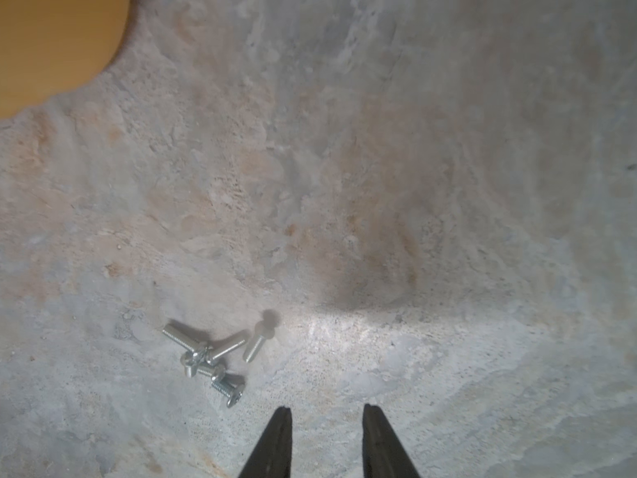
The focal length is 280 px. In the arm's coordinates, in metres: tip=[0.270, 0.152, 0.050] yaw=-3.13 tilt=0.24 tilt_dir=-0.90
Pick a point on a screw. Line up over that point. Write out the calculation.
Screw: at (263, 332)
Spot straight below the gripper: (342, 349)
Error right in the image ≈ -0.039 m
Error up in the image ≈ 0.005 m
Image right, in the arm's axes = (cos(yaw), sin(yaw)) = (cos(-3.13), sin(-3.13)) = (-1.000, -0.012)
Image up, in the arm's axes = (-sin(yaw), cos(yaw)) = (0.012, -1.000)
Move = error right * image right + error up * image up = -0.039 * (-1.000, -0.012) + 0.005 * (0.012, -1.000) = (0.039, -0.005) m
Target = tip + move = (0.270, 0.152) + (0.039, -0.005) = (0.309, 0.147) m
Length of the move = sqrt(0.039^2 + (-0.005)^2) = 0.039 m
Already lined up (within 0.02 m)? 0.039 >= 0.02, so no
